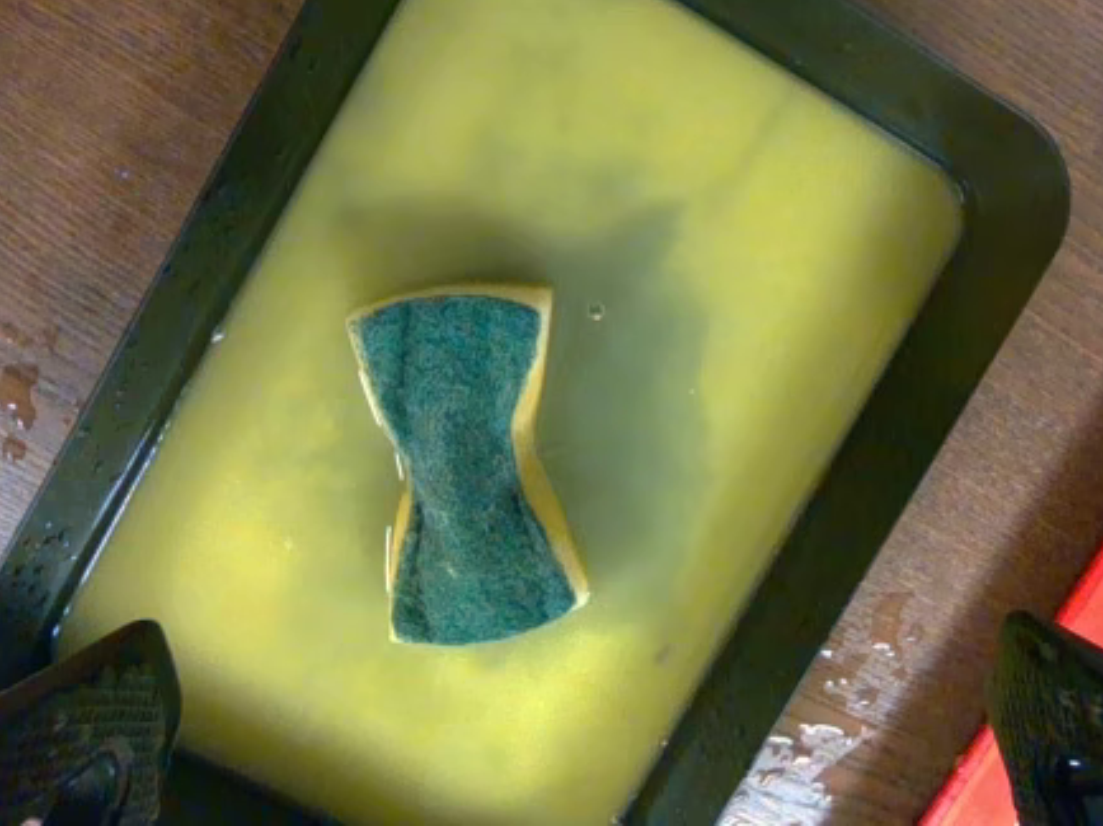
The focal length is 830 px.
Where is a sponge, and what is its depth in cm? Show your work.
Pixel: (489, 580)
Edge pixels: (446, 287), (489, 638)
Apparent span = √((489 - 446)² + (638 - 287)²) = 354 px
True span ≈ 9.2 cm
Distance = focal length · true span / apparent span = 830 · 9.2 / 354 = 21.6 cm
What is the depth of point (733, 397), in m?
0.24
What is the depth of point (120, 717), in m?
0.08
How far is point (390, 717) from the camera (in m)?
0.24
